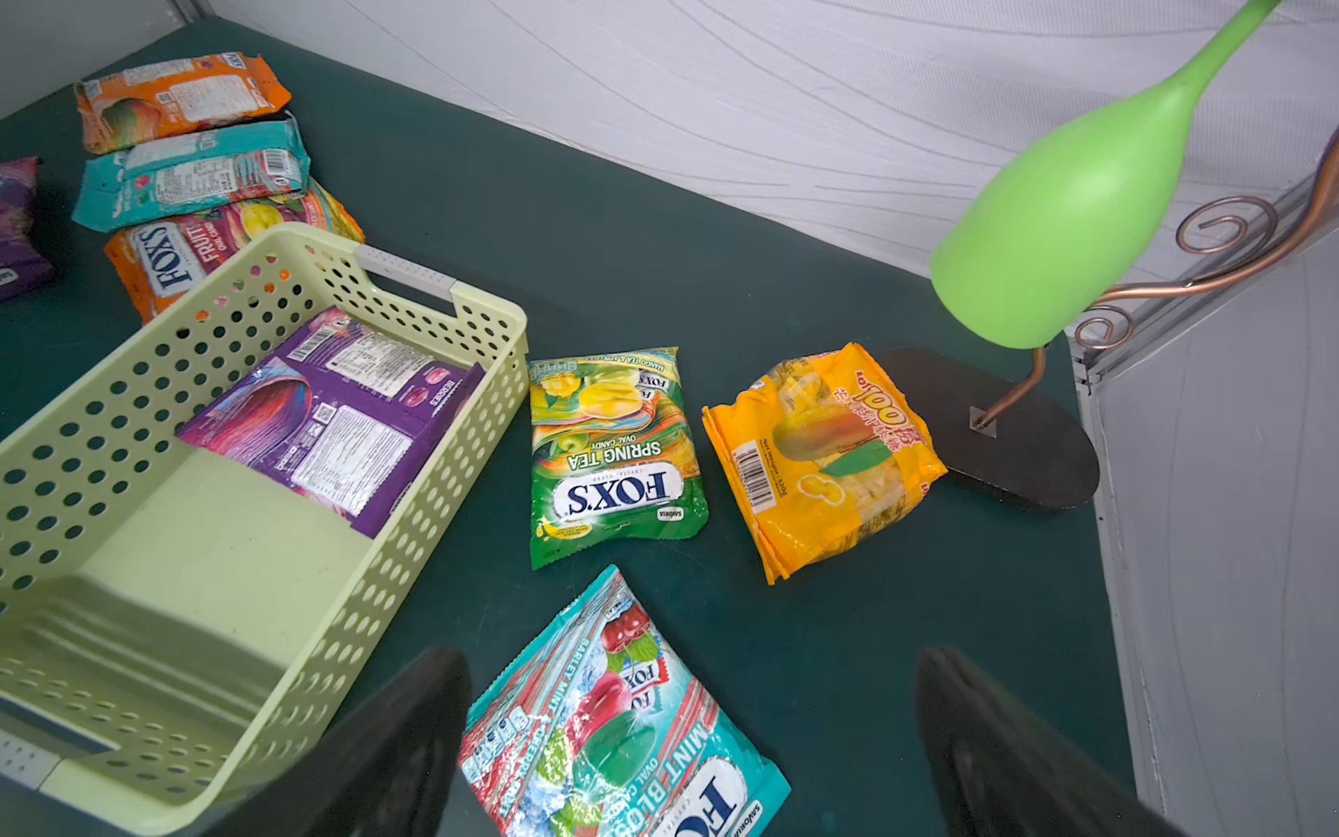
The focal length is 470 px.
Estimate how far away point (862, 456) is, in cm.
36.7
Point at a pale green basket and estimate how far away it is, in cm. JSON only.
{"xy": [197, 608], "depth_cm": 29.9}
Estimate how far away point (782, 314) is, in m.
0.512
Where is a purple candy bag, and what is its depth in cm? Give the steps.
Position in the image: (337, 416)
Edges: (288, 486), (370, 328)
Size in pixels = √((370 - 288)² + (486 - 328)²) = 178 px
Real size ≈ 12.9 cm
Depth = focal length × real size / size in pixels = 470 × 12.9 / 178 = 34.1 cm
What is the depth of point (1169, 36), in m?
0.365
